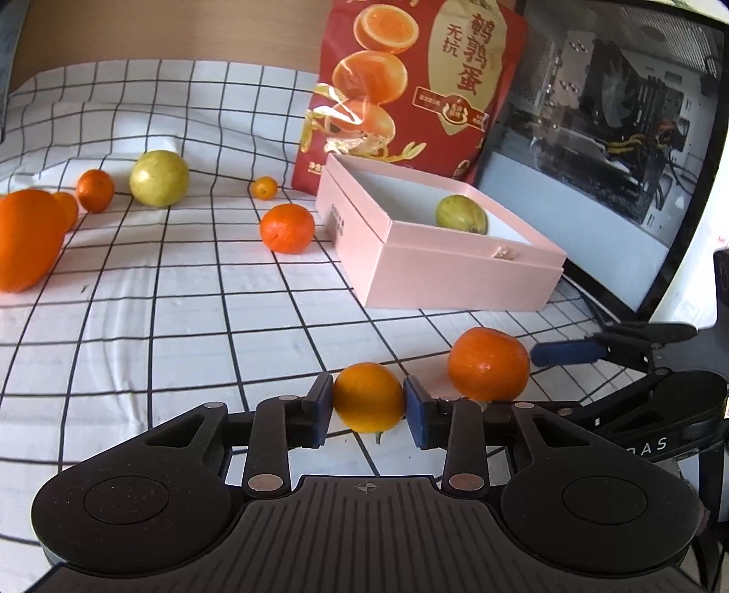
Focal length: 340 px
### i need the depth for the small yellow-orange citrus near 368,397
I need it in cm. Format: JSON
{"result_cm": 13.2}

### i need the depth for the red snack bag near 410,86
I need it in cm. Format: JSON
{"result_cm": 35.6}

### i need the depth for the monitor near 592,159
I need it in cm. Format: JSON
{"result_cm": 36.4}

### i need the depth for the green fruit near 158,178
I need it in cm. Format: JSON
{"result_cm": 27.2}

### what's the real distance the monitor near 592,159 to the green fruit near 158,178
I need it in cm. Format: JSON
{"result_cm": 52.9}

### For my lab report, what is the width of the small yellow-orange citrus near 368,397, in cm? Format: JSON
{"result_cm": 3.2}

